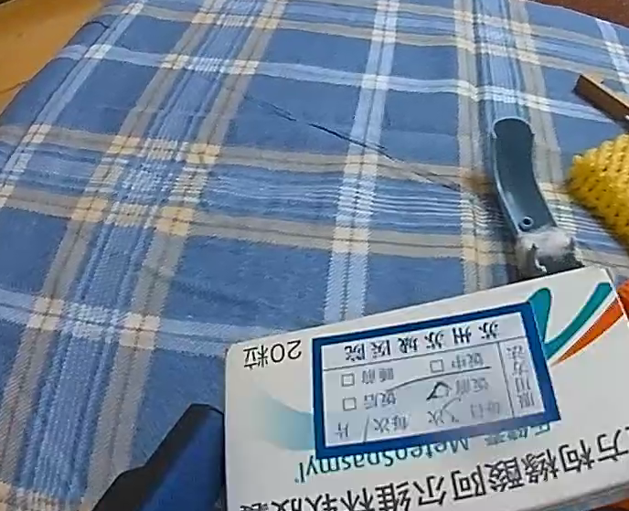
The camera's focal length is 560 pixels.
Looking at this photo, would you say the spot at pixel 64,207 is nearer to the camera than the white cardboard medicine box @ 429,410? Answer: nope
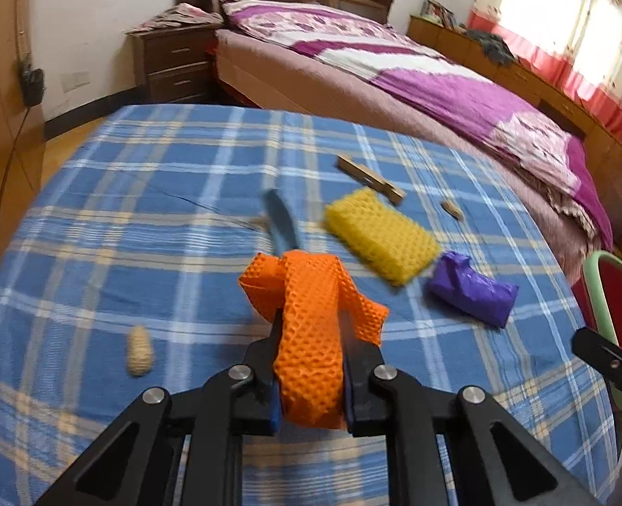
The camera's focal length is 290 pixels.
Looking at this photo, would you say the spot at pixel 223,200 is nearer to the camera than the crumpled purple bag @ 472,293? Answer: nope
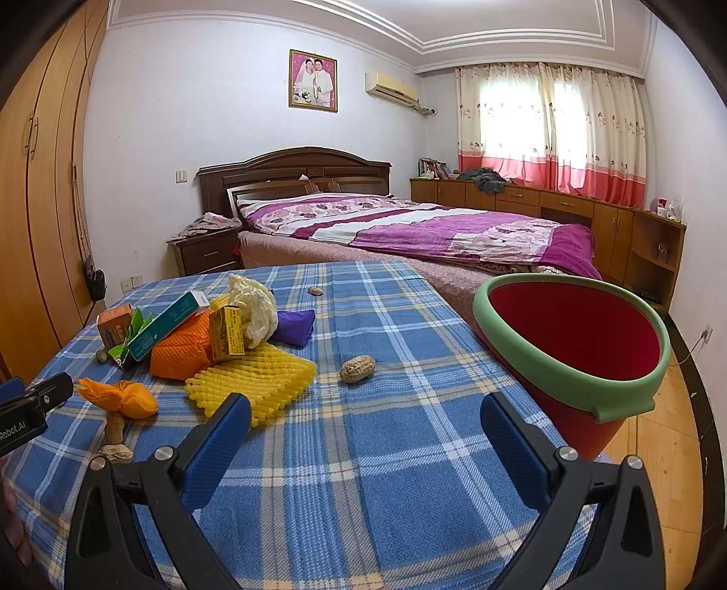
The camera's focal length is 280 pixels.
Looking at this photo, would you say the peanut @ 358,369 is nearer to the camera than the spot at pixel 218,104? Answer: yep
